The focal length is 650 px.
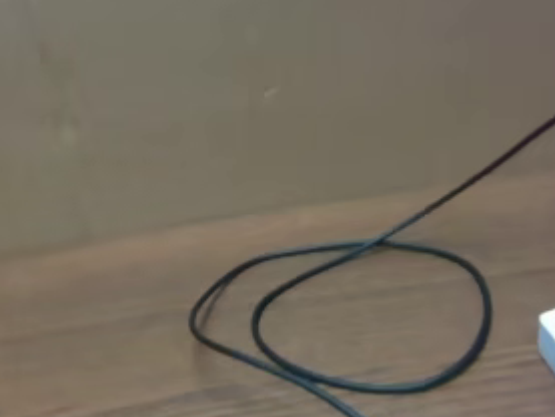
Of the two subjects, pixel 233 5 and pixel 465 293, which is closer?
pixel 465 293

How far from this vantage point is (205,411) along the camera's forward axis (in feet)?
1.27

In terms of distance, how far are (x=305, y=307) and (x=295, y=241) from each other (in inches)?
4.10

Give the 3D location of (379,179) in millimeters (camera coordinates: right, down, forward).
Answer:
(93, -26, 639)

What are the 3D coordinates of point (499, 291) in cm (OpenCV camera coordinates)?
(14.8, 5.7, 46.9)

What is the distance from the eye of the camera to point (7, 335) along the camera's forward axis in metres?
0.50

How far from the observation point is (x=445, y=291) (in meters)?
0.48

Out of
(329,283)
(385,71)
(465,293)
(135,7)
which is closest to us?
(465,293)

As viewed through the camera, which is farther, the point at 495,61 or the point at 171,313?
the point at 495,61

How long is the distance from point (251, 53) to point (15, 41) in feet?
0.70

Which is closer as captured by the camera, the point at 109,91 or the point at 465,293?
the point at 465,293

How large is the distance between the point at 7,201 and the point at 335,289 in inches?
13.55

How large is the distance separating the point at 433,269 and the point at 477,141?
6.98 inches

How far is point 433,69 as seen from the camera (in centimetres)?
60.4

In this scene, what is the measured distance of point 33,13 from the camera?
55.8 cm

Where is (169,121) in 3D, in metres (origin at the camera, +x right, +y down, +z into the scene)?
(-0.101, -0.081, 0.604)

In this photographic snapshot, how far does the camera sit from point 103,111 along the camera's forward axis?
59.6 centimetres

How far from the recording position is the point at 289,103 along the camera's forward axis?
1.988 feet

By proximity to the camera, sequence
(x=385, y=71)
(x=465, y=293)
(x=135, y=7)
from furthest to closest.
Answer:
1. (x=385, y=71)
2. (x=135, y=7)
3. (x=465, y=293)

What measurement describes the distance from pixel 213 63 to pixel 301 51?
0.08 metres

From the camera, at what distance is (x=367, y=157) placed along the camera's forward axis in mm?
630

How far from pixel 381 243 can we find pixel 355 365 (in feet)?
0.51

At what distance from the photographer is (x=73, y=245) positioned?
2.081ft
